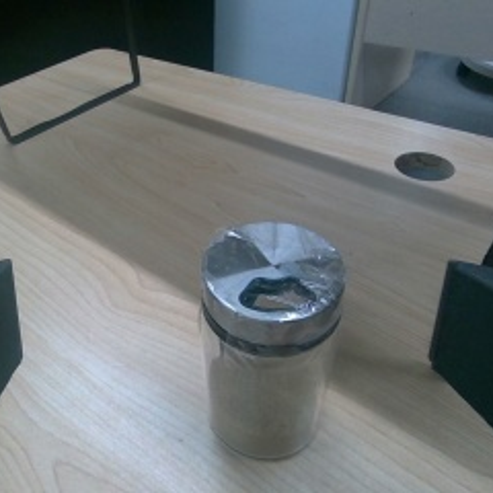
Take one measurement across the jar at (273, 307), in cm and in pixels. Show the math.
Actual size ≈ 13.3 cm
Edges: (273, 222), (273, 459)
Size in pixels = 459 - 222 = 237 px
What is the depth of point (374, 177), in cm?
46.4
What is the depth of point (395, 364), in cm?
29.4
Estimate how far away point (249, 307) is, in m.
0.191
